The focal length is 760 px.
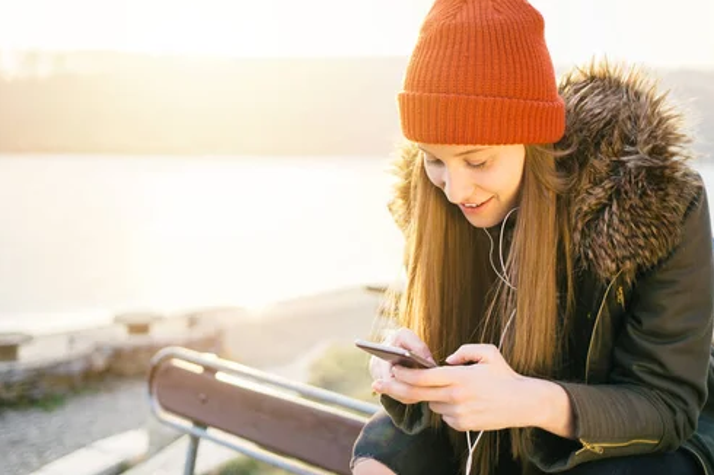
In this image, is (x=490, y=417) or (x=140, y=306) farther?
(x=140, y=306)

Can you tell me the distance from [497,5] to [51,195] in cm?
6713

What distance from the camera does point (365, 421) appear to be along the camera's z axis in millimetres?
2287

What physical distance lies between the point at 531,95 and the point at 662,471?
89 centimetres

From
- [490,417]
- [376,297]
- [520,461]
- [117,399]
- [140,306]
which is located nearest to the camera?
[490,417]

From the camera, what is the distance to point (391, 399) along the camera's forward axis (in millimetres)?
1963

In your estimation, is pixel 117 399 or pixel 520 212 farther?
pixel 117 399

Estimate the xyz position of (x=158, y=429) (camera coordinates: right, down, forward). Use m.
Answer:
(-1.64, 1.58, 6.18)

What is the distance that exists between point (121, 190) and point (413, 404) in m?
70.0

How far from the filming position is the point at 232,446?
2.93 metres

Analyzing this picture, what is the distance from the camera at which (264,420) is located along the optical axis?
2663 mm

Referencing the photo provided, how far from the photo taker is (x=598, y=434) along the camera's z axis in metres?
1.60

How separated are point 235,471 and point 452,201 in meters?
3.14

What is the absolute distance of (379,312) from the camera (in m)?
2.44

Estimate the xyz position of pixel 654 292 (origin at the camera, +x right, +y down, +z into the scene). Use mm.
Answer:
(662, 122, 1693)

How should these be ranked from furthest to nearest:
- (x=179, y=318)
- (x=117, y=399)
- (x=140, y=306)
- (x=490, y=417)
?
(x=140, y=306) > (x=179, y=318) > (x=117, y=399) > (x=490, y=417)

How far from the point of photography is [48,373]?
27.5 feet

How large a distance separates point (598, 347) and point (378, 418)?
0.60 meters

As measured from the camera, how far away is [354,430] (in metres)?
2.34

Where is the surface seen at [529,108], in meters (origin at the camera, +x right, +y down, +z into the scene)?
(0.41, -0.31, 1.81)

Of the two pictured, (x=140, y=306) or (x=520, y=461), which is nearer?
(x=520, y=461)

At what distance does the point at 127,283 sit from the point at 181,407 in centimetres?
2110

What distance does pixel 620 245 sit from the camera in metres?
1.72
